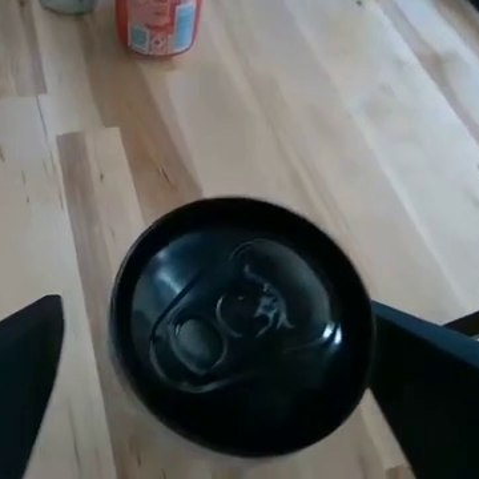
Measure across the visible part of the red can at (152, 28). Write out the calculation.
Physical size: about 6.1 cm
Edge pixels: (117, 28), (197, 28)
Apparent size = 197 - 117 = 80 px
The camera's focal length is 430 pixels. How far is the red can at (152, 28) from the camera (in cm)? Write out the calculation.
Distance from the camera = focal length * physical size / apparent size = 430 * 6.1 / 80 = 32.8 cm
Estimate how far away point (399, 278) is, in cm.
27.1
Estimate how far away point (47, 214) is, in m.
0.271
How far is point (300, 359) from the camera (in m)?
0.086
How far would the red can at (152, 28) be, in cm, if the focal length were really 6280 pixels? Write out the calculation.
Distance from the camera = focal length * physical size / apparent size = 6280 * 6.1 / 80 = 478.9 cm
